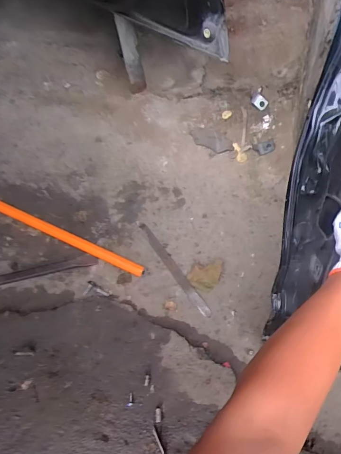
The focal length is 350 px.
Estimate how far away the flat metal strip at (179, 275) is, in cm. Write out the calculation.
Edge pixels: (140, 223), (209, 317)
Actual size ≈ 25.6 cm
Size in pixels = sqrt((209 - 140)^2 + (317 - 223)^2) = 117 px
Depth = focal length * actual size / size in pixels = 350 * 25.6 / 117 = 76.6 cm
